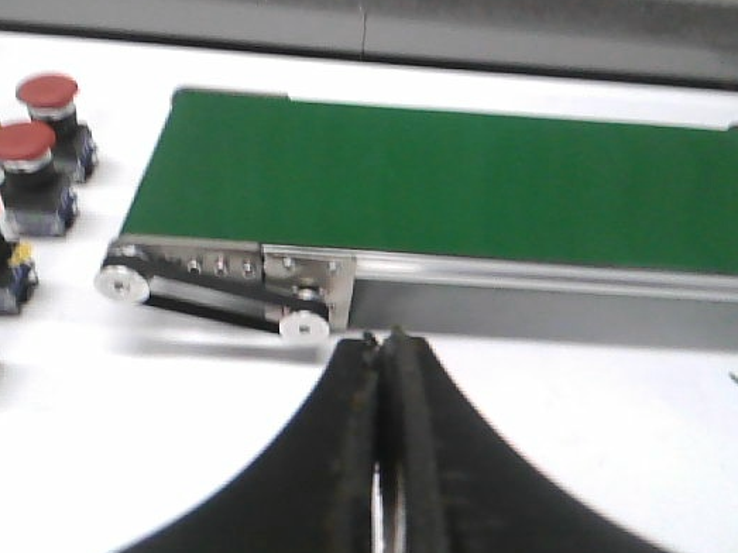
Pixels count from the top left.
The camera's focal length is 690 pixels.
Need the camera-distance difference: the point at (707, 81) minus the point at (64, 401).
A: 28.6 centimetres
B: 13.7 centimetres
A
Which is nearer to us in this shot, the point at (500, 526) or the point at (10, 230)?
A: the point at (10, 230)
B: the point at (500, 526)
B
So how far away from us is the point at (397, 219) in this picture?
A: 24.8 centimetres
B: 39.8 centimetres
B
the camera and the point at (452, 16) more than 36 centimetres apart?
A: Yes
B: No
A
